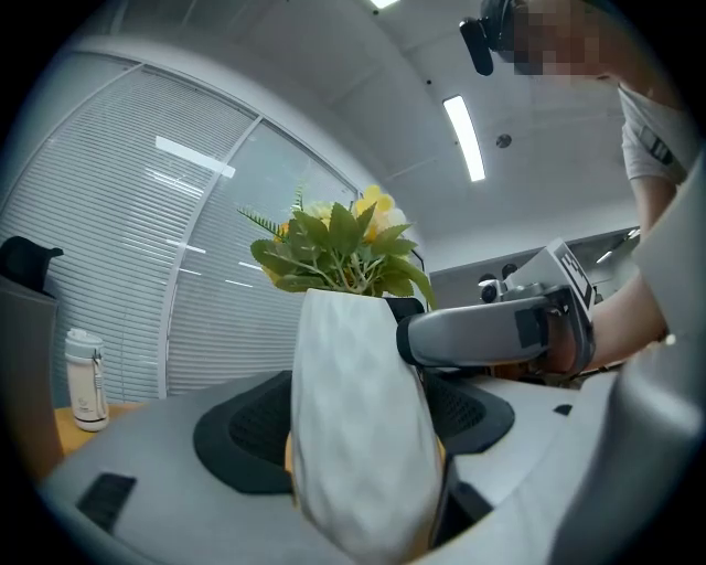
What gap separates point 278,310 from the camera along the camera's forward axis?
75.3 cm

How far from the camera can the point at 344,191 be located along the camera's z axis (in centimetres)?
136.3

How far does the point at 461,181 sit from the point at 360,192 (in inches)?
85.57

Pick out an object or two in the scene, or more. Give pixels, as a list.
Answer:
- flowers (335,248)
- vase (359,440)

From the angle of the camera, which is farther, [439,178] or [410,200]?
[410,200]

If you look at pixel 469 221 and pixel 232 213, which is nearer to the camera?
pixel 232 213

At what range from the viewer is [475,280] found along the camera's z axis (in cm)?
380.8

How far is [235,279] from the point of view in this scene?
62.4cm

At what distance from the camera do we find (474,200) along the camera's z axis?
253.1 centimetres

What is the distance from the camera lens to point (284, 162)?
2.959ft

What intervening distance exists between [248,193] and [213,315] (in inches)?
24.29

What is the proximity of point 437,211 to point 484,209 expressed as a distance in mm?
935

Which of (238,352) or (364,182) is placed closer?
(238,352)

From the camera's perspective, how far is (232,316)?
0.589m

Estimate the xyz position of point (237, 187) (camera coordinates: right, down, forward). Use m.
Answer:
(-0.589, -0.495, 0.664)

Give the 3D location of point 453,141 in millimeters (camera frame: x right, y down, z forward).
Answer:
(1435, -2082, 1749)

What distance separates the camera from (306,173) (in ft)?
3.422

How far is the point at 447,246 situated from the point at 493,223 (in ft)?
3.214
